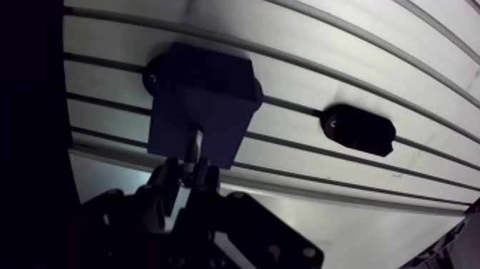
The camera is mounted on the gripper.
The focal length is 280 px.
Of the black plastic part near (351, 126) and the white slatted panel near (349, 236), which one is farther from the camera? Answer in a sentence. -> Looking at the white slatted panel near (349, 236) and the black plastic part near (351, 126), the one further back is the white slatted panel.
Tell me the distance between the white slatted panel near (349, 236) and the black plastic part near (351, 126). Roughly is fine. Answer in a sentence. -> Between the white slatted panel near (349, 236) and the black plastic part near (351, 126), the distance is 28cm.
